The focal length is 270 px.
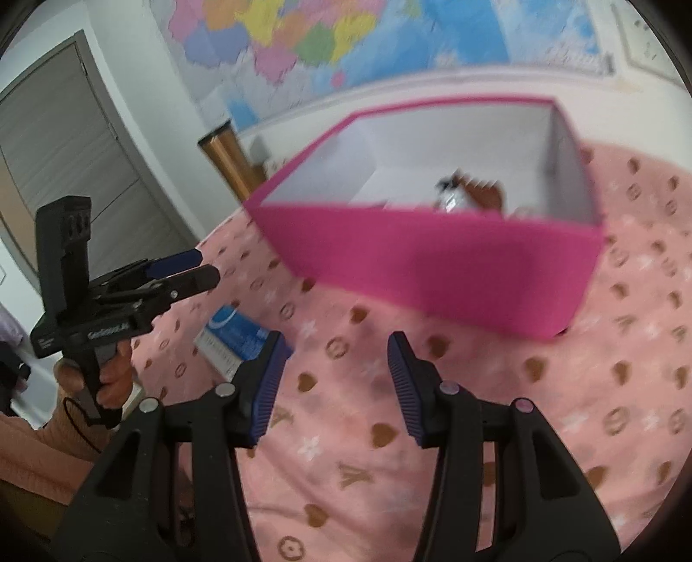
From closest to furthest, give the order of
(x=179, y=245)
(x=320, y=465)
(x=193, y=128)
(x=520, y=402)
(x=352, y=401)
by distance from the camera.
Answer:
1. (x=520, y=402)
2. (x=320, y=465)
3. (x=352, y=401)
4. (x=193, y=128)
5. (x=179, y=245)

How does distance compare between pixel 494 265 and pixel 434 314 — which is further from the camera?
pixel 434 314

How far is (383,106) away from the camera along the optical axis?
1.170 ft

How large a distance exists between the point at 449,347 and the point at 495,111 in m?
0.275

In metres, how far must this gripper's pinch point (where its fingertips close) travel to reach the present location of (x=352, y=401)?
0.077

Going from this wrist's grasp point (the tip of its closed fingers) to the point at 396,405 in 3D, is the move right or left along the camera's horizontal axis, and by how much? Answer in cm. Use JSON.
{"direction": "right", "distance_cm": 4.1}

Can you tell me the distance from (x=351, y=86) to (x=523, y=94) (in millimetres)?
265

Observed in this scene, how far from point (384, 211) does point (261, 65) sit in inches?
19.19

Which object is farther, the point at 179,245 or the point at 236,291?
the point at 179,245

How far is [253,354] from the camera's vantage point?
21.4 centimetres

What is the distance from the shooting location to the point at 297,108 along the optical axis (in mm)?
450

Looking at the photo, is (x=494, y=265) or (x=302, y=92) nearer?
(x=494, y=265)

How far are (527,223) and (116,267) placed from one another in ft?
5.207

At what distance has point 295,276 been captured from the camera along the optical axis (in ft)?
1.029

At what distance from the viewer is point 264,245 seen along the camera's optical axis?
40.1 centimetres

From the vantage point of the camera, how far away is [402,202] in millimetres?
326

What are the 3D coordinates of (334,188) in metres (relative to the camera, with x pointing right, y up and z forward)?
(0.000, 0.113, 0.352)

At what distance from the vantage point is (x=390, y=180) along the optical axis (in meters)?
0.376

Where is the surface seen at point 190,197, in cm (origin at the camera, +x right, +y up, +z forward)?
(-74.1, 37.8, 118.7)

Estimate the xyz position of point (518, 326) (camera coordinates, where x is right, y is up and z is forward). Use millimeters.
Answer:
(127, -38, 150)

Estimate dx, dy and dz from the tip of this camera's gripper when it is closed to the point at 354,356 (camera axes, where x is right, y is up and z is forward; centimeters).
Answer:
(1.4, -3.2, 7.8)

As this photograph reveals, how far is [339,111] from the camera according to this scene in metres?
0.408

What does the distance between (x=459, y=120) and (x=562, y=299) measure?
266mm

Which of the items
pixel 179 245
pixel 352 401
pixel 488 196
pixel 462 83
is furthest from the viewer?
pixel 179 245

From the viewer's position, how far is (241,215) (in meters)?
0.536

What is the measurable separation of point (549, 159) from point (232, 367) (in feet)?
1.380

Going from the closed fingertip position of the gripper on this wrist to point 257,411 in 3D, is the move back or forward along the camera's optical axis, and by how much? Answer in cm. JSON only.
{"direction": "back", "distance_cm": 5.8}
